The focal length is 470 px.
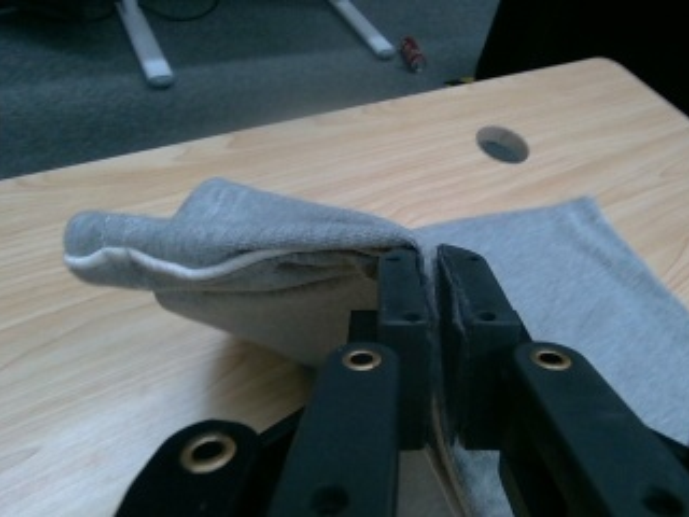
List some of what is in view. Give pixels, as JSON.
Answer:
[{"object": "grey cloth", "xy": [248, 248]}]

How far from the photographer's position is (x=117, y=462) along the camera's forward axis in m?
0.226

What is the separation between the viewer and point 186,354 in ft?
0.853

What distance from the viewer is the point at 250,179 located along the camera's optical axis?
1.122 feet

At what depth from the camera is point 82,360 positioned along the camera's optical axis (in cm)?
25.2

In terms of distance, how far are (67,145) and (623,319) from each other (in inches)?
50.64

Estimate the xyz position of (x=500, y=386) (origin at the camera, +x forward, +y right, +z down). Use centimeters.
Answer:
(7.9, 2.7, 2.2)

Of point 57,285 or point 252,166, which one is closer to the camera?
point 57,285

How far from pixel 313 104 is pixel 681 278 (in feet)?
4.053

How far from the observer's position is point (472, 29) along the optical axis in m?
1.855

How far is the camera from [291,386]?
25.6cm

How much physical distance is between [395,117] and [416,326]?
1.173 feet

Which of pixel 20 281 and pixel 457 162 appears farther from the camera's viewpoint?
pixel 457 162

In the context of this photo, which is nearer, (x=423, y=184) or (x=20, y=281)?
(x=20, y=281)

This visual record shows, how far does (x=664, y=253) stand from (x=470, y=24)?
71.19 inches

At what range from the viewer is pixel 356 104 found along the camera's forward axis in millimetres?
1451

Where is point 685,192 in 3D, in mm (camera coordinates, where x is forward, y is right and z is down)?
(403, 313, -60)

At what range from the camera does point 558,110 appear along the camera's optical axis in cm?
45.1
